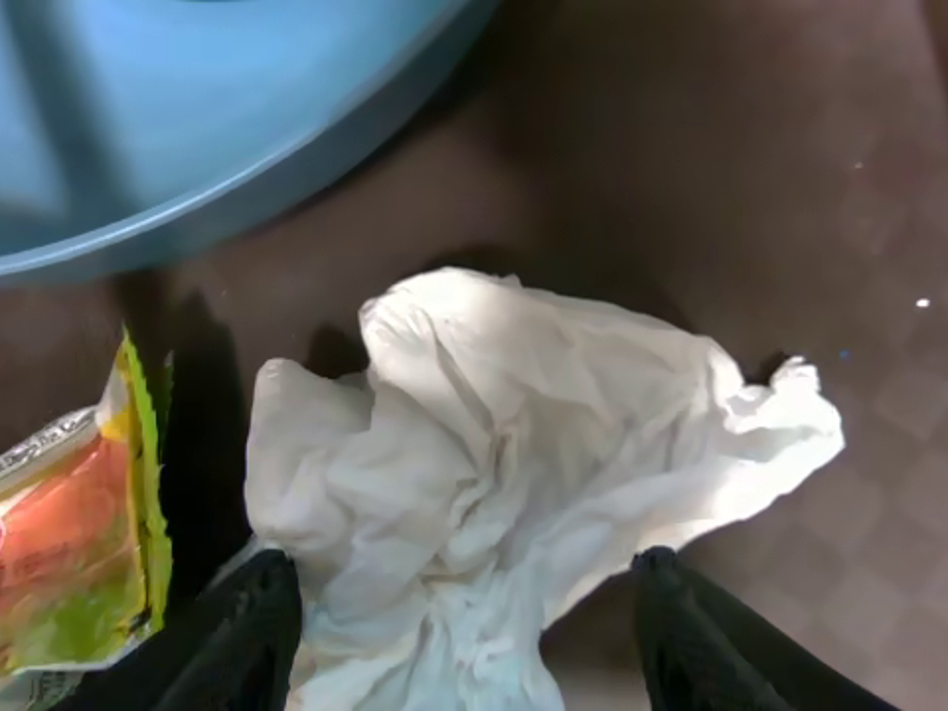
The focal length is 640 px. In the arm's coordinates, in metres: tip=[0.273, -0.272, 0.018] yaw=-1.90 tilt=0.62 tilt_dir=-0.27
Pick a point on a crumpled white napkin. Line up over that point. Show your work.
Crumpled white napkin: at (512, 465)
Where the gripper would land: (453, 579)
Gap right in the image ≈ 0.009 m
Gap up in the image ≈ 0.017 m
Image right, in the arm's axes = (cos(yaw), sin(yaw)) = (cos(-1.90), sin(-1.90)) = (-0.323, -0.946)
Image up, in the arm's axes = (-sin(yaw), cos(yaw)) = (0.946, -0.323)
Move = gap right × image right + gap up × image up = 0.009 × (-0.323, -0.946) + 0.017 × (0.946, -0.323) = (0.013, -0.014) m
Target = tip + move = (0.273, -0.272) + (0.013, -0.014) = (0.286, -0.286) m
Distance to move = √(0.013² + (-0.014)²) = 0.019 m
Lined up already (within 0.02 m)? 0.019 < 0.02, so yes
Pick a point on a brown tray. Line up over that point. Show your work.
Brown tray: at (929, 297)
Where the gripper would land: (453, 579)
Gap right in the image ≈ 0.088 m
Gap up in the image ≈ 0.049 m
Image right, in the arm's axes = (cos(yaw), sin(yaw)) = (cos(-1.90), sin(-1.90)) = (-0.323, -0.946)
Image up, in the arm's axes = (-sin(yaw), cos(yaw)) = (0.946, -0.323)
Move = gap right × image right + gap up × image up = 0.088 × (-0.323, -0.946) + 0.049 × (0.946, -0.323) = (0.018, -0.099) m
Target = tip + move = (0.273, -0.272) + (0.018, -0.099) = (0.291, -0.371) m
Distance to move = √(0.018² + (-0.099)²) = 0.101 m
Lined up already (within 0.02 m)? 0.101 ≥ 0.02, so no
